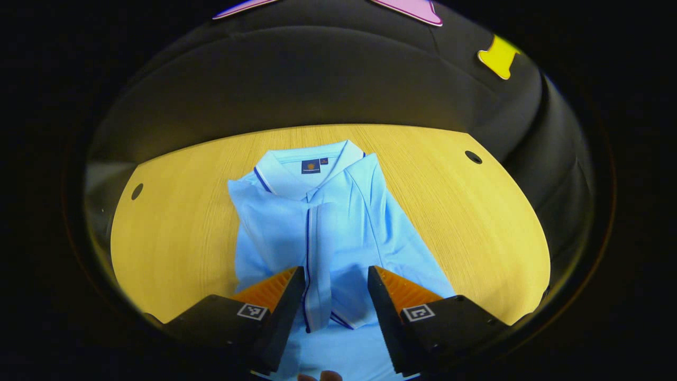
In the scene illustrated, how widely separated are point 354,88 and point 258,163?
21.5cm

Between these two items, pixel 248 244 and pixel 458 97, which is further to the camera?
pixel 458 97

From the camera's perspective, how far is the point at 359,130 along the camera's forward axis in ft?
1.04

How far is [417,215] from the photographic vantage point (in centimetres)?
19.6

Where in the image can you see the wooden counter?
(174,233)

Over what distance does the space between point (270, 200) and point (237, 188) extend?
5.2 cm

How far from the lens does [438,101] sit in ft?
0.90

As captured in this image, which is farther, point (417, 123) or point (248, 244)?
point (417, 123)

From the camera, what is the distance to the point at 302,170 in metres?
0.23

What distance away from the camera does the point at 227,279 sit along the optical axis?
0.14m

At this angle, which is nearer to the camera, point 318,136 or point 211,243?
point 211,243

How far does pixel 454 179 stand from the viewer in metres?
0.25

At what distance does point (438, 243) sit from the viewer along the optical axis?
170 millimetres

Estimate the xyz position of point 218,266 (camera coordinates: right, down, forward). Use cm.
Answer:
(-14.0, 9.6, 14.4)

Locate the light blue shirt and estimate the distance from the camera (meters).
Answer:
(339,223), 0.172 meters

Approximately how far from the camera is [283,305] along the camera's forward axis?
0.08m

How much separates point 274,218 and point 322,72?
24.9 cm

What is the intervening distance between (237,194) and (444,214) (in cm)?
27.4

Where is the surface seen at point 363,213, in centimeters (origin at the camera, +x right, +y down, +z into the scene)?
(2.9, 2.5, 18.4)
